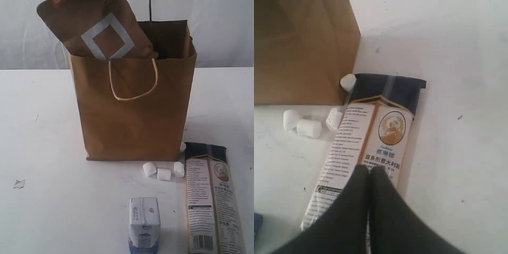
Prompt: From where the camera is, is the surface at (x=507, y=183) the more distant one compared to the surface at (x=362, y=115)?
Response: nope

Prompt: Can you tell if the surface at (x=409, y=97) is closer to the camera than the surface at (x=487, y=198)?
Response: nope

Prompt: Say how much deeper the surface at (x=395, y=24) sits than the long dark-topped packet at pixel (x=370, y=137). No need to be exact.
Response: 0.13 m

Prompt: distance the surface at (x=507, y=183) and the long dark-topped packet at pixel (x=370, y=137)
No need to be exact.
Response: 0.15 m

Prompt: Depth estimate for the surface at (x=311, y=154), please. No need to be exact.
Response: 0.34 m

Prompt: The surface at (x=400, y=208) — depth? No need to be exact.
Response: 0.08 m

